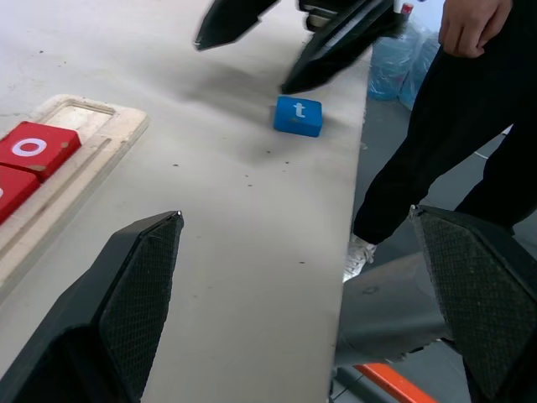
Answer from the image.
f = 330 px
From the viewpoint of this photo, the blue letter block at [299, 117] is 21.3 centimetres away.
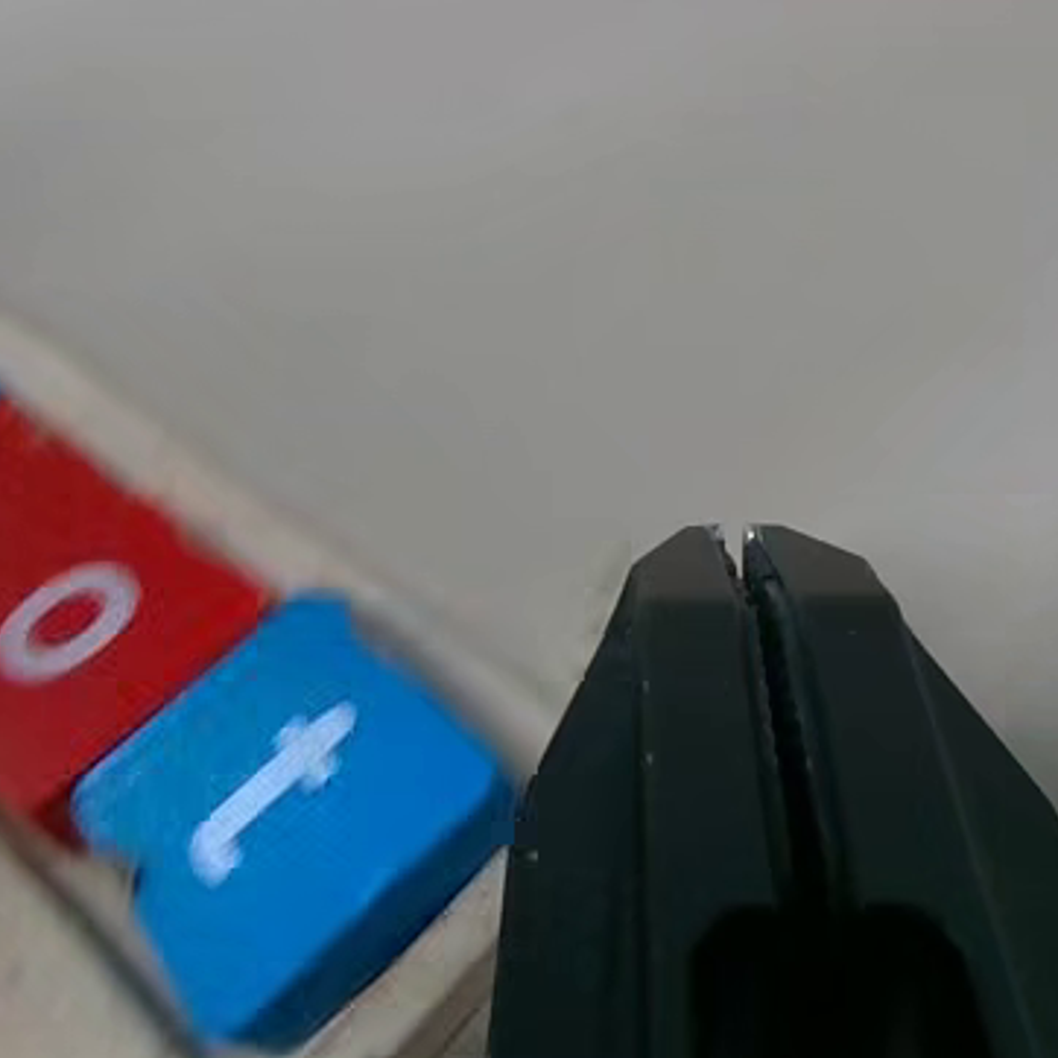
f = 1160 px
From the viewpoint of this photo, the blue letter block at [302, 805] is 9.5 centimetres away.
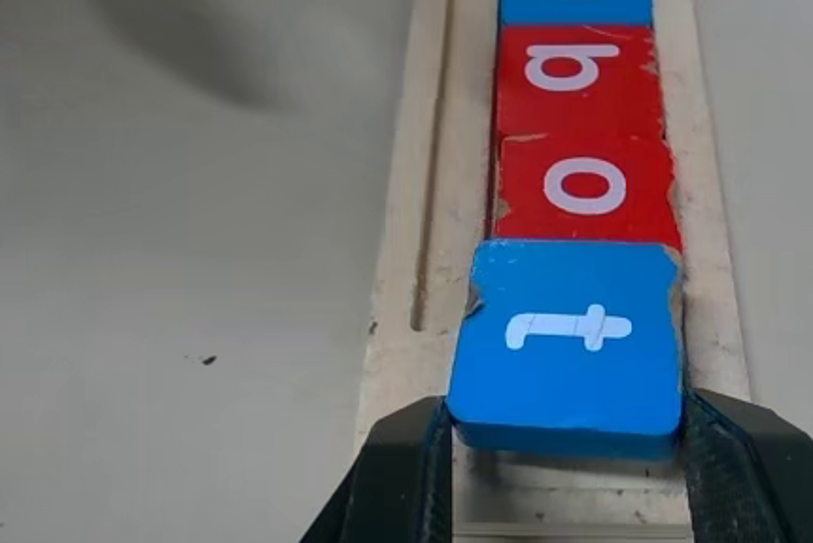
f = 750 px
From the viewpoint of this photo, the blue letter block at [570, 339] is 9.6 centimetres away.
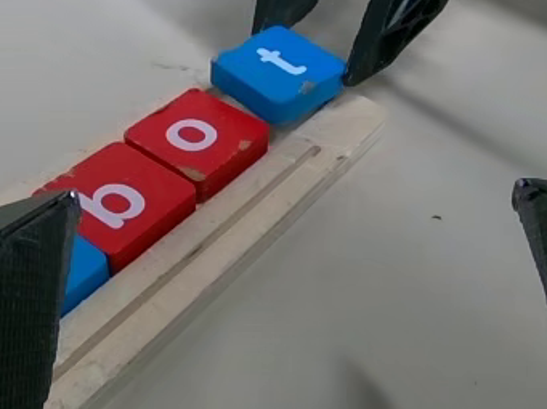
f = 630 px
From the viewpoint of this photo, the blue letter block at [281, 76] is 18.7 centimetres away.
